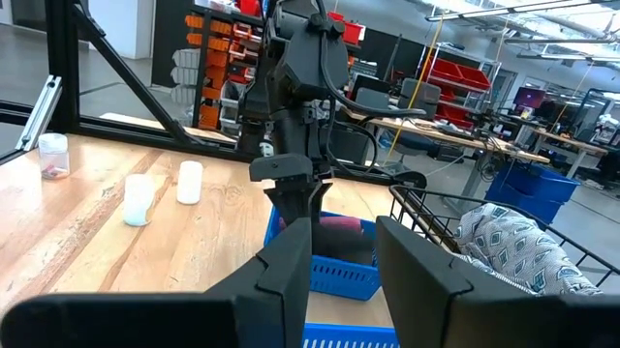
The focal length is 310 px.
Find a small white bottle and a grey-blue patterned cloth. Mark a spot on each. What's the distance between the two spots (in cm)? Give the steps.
Small white bottle: at (190, 172), depth ≈ 47.5 cm
Grey-blue patterned cloth: at (500, 237), depth ≈ 37.9 cm
Gap across the image ≈ 42.3 cm
Depth gap = 47.5 - 37.9 = 9.6 cm
Distance = sqrt(gap across the image^2 + depth gap^2) = sqrt(42.3^2 + 9.6^2) = 43.4 cm
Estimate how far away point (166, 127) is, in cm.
65.4
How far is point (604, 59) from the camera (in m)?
4.210
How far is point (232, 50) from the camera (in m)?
2.166
